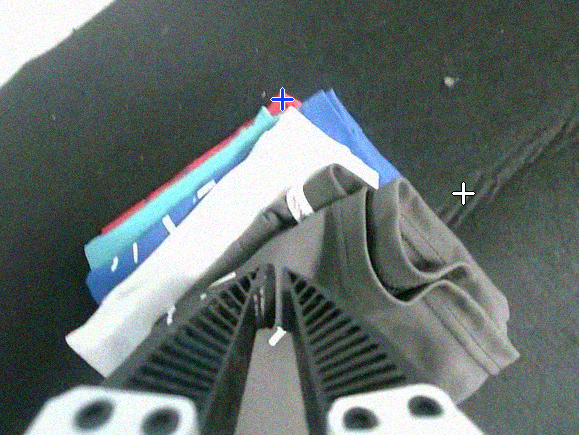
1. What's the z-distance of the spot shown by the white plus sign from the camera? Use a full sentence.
In camera coordinates, the spot shown by the white plus sign has a depth of 27.0 centimeters.
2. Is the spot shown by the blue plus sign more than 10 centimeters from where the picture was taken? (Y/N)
Y
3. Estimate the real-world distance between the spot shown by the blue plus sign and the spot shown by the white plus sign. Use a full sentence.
The vector from the spot shown by the blue plus sign to the spot shown by the white plus sign has a length of 13.3 centimeters.
